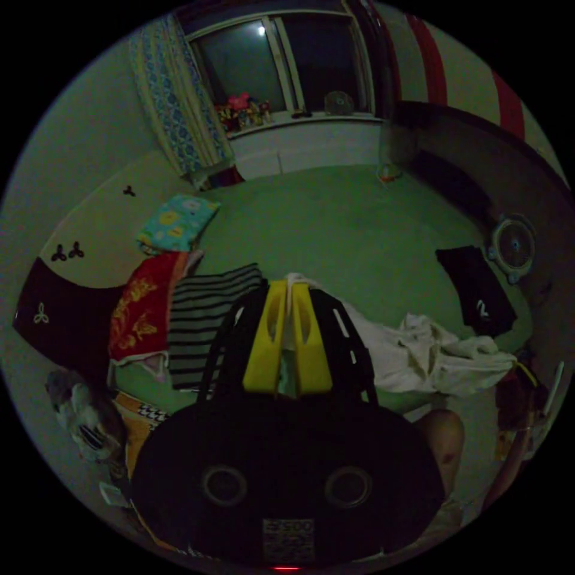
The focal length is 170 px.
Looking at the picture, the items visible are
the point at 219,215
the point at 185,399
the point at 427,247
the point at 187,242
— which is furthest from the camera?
the point at 219,215

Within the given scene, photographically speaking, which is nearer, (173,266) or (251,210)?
(173,266)

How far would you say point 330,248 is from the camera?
989mm

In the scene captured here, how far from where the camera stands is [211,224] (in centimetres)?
148.4

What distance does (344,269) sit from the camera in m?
0.890

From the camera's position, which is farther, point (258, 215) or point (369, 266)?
point (258, 215)

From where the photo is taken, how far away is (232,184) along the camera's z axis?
6.775 feet

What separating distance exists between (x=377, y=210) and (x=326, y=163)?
1.409m

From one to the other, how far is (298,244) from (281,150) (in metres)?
1.803

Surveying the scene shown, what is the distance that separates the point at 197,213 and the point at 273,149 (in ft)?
4.563

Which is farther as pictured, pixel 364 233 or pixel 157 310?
pixel 364 233

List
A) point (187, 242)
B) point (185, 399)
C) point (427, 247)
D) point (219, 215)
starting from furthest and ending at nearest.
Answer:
point (219, 215), point (187, 242), point (427, 247), point (185, 399)

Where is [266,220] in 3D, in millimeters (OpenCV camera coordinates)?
(-207, -602, 1303)

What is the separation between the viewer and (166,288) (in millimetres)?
845

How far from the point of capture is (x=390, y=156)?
1686mm

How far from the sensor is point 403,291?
0.748 meters

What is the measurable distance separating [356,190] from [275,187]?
0.901 m

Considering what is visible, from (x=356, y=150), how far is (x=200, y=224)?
224.6cm

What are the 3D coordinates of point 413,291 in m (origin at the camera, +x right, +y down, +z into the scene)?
(0.627, -0.010, 0.733)

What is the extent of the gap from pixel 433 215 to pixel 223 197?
229.0cm

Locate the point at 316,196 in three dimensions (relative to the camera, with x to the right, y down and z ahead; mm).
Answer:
(235, -906, 1413)

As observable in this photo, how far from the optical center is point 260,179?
6.471 feet

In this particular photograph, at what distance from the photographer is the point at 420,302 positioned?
2.283 feet
